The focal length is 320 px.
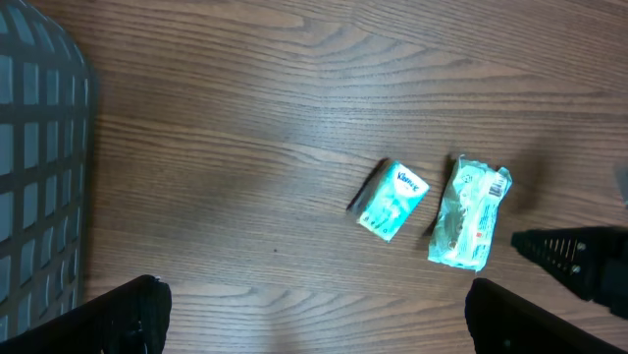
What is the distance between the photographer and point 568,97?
0.37 metres

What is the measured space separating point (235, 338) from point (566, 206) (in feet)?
1.43

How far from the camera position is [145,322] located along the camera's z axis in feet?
0.29

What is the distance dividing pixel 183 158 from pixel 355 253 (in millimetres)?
210

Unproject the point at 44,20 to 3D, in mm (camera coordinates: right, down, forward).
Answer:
(-181, -105, 211)

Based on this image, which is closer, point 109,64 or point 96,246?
point 109,64

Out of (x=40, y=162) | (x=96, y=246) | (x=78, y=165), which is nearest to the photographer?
(x=40, y=162)

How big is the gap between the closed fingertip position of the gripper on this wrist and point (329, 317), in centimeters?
30.5

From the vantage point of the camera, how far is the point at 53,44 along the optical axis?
0.20 meters

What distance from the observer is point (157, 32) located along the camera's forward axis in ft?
0.95

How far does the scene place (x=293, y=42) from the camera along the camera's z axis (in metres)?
0.31

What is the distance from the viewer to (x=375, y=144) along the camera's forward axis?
1.122ft

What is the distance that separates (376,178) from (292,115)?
0.356 feet

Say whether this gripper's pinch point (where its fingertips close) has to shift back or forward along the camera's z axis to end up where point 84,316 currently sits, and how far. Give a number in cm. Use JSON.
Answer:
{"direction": "back", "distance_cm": 2.8}

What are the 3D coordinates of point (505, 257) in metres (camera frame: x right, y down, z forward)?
(0.239, 0.100, 0.397)

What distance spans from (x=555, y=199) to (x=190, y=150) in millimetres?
434

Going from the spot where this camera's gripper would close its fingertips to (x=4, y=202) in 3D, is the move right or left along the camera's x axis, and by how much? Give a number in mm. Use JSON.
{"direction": "left", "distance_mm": 159}

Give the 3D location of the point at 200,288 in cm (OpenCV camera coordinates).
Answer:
(-12.3, 11.8, 33.9)

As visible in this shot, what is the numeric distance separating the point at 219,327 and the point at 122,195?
176 mm

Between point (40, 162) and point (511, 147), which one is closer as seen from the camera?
point (40, 162)

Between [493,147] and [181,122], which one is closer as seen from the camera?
[181,122]

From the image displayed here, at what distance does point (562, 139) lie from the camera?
14.96 inches

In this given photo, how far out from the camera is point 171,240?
0.33 meters

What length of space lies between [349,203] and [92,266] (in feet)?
0.89

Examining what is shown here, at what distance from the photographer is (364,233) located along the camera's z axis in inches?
14.13

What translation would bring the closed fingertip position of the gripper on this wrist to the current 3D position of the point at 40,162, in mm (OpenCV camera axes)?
(-169, -43, 100)

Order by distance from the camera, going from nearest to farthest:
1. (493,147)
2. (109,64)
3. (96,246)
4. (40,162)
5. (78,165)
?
1. (40,162)
2. (78,165)
3. (109,64)
4. (96,246)
5. (493,147)
